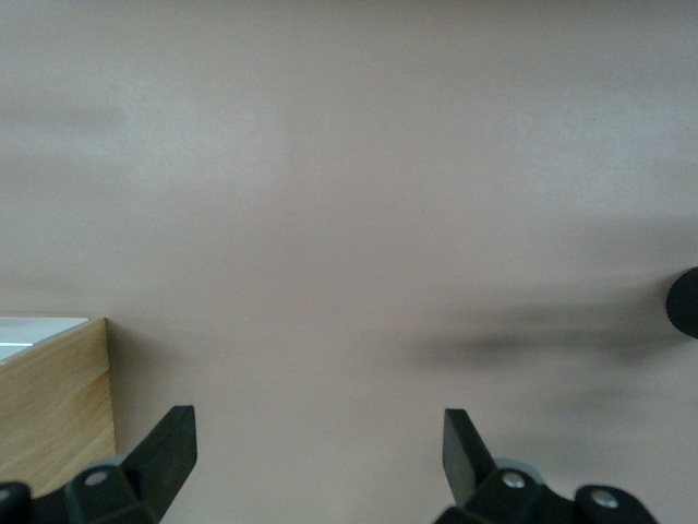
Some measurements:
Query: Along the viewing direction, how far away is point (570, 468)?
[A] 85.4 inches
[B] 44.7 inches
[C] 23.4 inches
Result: [C]
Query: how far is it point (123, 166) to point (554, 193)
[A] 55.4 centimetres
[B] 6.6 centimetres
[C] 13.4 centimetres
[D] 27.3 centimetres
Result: [A]
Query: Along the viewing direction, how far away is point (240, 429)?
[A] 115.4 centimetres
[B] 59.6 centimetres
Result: [B]
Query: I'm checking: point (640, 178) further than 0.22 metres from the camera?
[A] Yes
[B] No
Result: [A]
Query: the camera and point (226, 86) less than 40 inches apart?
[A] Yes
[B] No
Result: [A]
